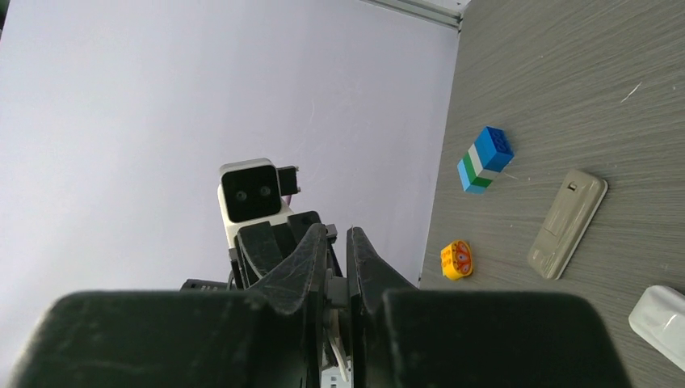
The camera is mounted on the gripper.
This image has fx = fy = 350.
**When you look at this photo, can you tell me which of the two, the spot at (111, 284) or the spot at (398, 24), is positioned farther away from the camera that took it? Answer in a sentence.**
In terms of distance to the camera, between the spot at (111, 284) and the spot at (398, 24) the larger belongs to the spot at (398, 24).

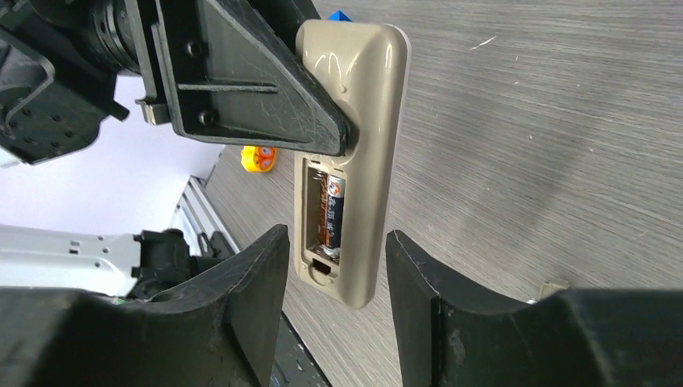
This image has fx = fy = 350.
**When you look at this photo, can you tell me which of the two, the spot at (123, 230) or the spot at (268, 38), is positioned farther away from the camera that took it? Answer in a sentence.**
In terms of distance to the camera, between the spot at (123, 230) and the spot at (268, 38) the larger belongs to the spot at (123, 230).

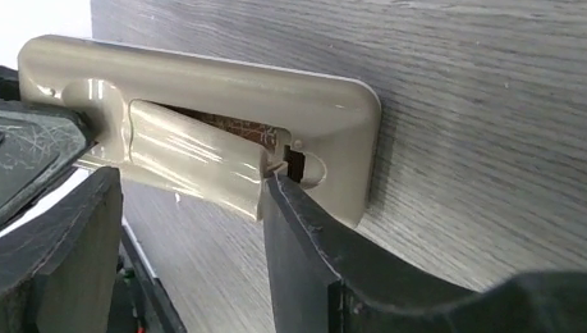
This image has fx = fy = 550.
**When you look at this photo, can you tell me which of the two, the spot at (221, 46) or the spot at (93, 186), is positioned farther away from the camera that took it? Answer in a sentence.**
In terms of distance to the camera, between the spot at (221, 46) and the spot at (93, 186) the larger belongs to the spot at (221, 46).

